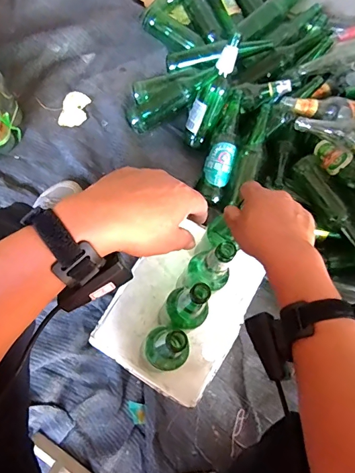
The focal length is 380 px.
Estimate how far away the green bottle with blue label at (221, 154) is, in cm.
90.4
